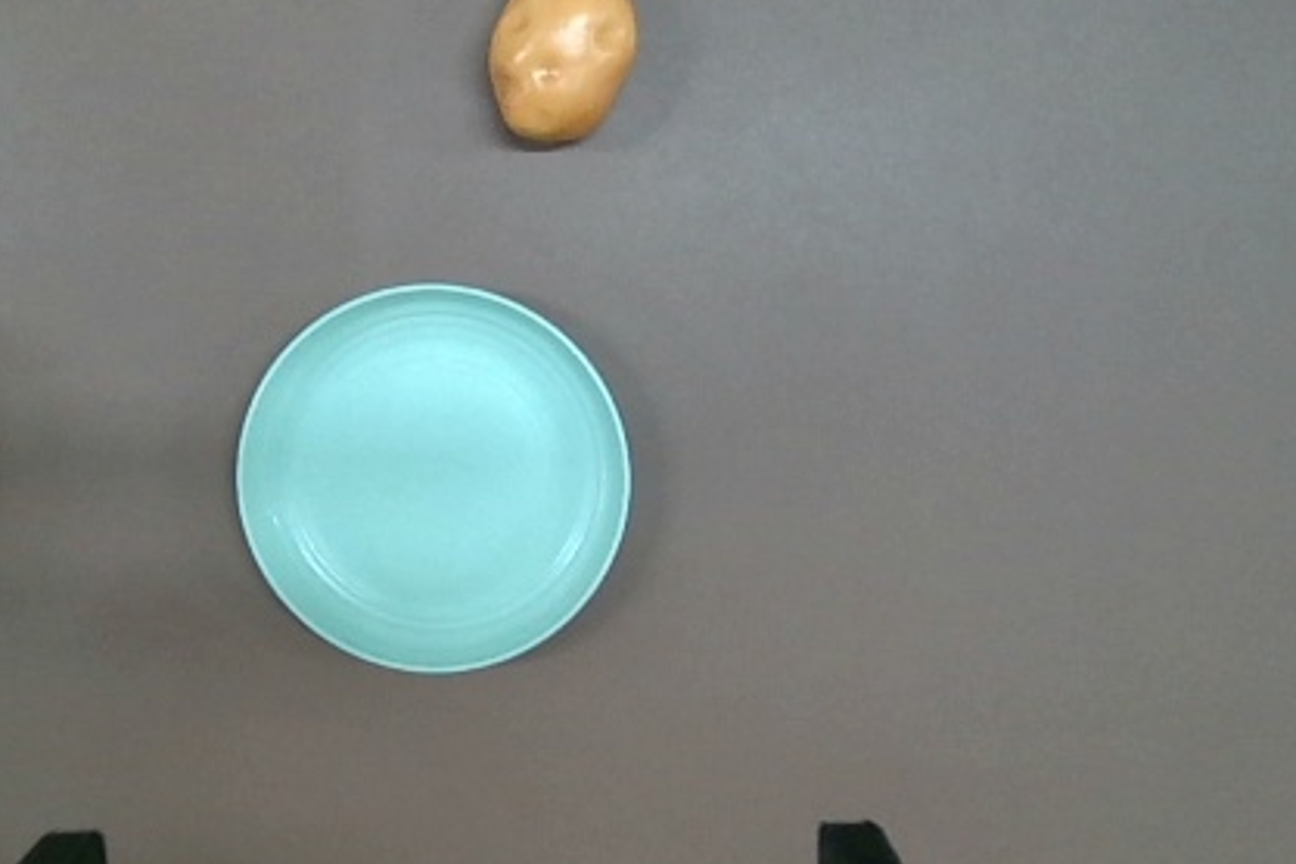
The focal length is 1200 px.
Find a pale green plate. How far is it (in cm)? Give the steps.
Location: (430, 477)
Edges: (234, 478), (629, 478)
Size in pixels = 629 − 234 = 395 px
Actual size ≈ 19.9 cm
Distance = focal length × actual size / size in pixels = 1200 × 19.9 / 395 = 60.5 cm
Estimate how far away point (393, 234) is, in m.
0.615
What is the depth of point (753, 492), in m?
0.628
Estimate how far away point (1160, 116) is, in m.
0.604
